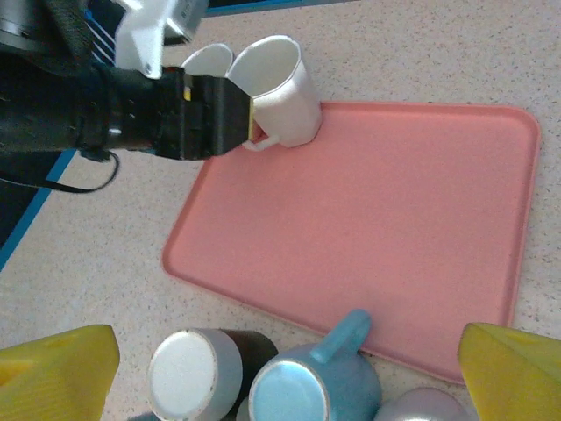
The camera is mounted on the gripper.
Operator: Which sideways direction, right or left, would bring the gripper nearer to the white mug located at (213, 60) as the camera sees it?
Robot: left
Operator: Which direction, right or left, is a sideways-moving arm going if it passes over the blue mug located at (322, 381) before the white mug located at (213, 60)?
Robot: left
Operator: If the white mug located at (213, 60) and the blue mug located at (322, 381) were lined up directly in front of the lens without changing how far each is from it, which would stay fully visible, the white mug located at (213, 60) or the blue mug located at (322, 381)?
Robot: the blue mug
